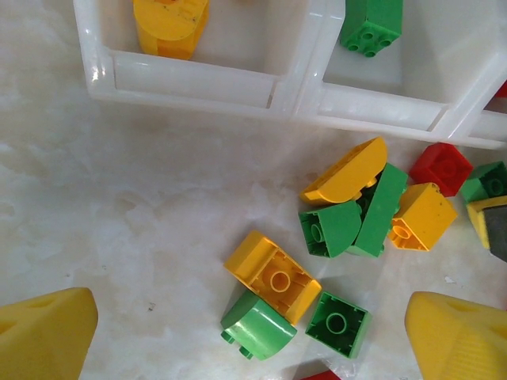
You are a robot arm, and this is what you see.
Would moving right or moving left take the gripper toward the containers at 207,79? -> left
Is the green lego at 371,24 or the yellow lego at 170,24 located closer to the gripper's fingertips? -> the yellow lego
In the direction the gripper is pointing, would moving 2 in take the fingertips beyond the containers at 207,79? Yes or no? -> no
